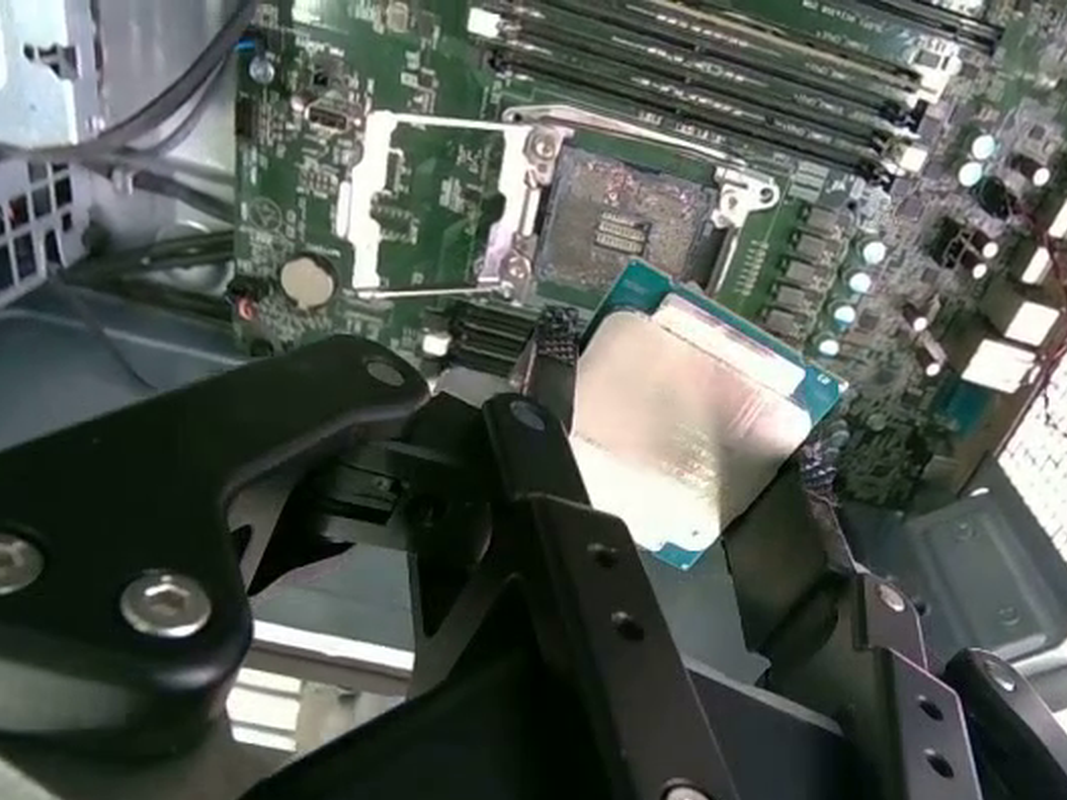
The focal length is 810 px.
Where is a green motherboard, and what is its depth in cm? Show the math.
Location: (825, 163)
Opposite edges: (237, 253), (1013, 253)
Size in pixels = 1013 - 237 = 776 px
Physical size: about 29.7 cm
Distance from the camera = focal length * physical size / size in pixels = 810 * 29.7 / 776 = 31.0 cm
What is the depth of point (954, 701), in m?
0.096
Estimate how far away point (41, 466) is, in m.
0.066
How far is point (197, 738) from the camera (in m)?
0.063
